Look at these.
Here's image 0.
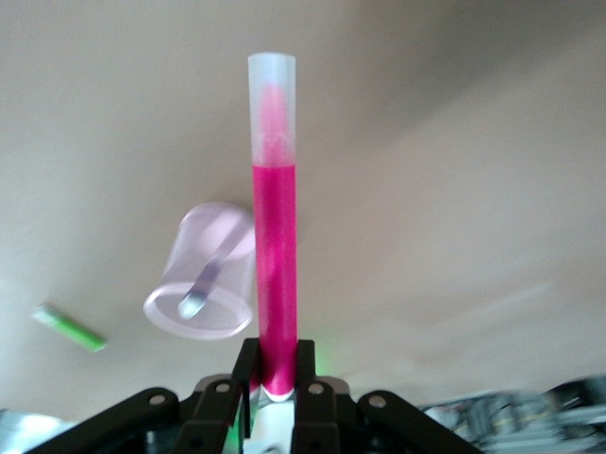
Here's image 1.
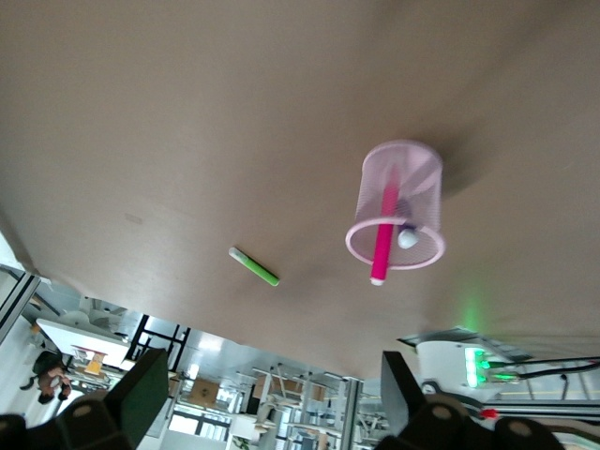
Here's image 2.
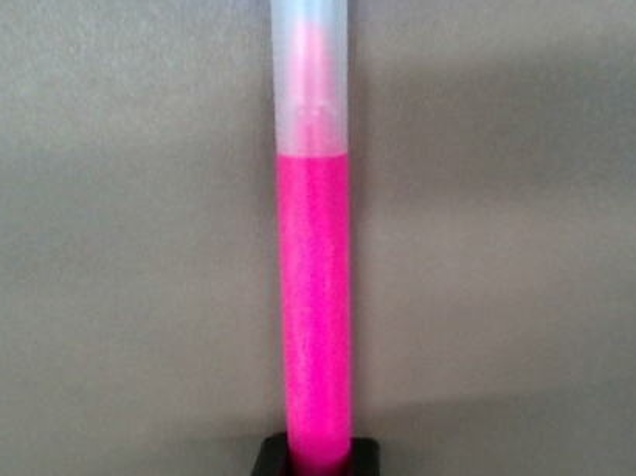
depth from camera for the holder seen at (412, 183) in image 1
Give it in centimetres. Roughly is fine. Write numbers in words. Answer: Thirty-two centimetres
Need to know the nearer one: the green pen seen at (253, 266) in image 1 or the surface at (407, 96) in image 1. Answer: The surface at (407, 96) in image 1
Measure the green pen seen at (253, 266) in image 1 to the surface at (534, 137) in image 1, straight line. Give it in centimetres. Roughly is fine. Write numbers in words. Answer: Forty-five centimetres
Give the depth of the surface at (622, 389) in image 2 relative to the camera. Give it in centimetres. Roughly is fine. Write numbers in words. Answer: Fourteen centimetres
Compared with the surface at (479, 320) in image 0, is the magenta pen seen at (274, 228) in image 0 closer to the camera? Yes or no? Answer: Yes
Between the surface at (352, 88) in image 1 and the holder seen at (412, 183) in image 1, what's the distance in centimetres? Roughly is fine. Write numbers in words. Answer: Ten centimetres
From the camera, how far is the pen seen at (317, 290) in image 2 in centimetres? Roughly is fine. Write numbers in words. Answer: Thirteen centimetres
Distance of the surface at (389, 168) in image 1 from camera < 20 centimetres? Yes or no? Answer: No
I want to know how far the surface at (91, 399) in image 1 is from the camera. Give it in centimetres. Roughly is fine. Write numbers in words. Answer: Eleven centimetres
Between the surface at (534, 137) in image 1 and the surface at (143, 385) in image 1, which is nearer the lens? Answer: The surface at (143, 385) in image 1
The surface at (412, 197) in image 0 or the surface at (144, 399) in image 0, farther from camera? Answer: The surface at (412, 197) in image 0
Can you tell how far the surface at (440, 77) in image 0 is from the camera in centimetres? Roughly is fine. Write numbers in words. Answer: Twenty-five centimetres
